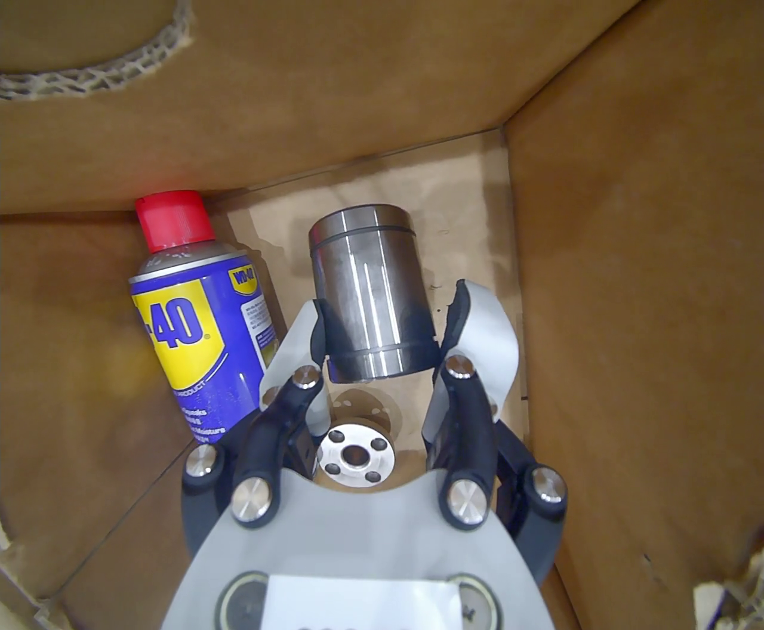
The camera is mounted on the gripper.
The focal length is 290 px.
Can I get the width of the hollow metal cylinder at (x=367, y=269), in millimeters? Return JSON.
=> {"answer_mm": 42}
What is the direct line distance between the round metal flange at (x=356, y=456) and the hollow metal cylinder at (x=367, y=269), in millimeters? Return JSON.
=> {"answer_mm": 155}
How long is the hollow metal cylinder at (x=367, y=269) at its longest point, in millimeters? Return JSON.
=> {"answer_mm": 67}
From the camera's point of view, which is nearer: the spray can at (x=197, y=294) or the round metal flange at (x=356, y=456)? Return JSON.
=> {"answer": "spray can"}
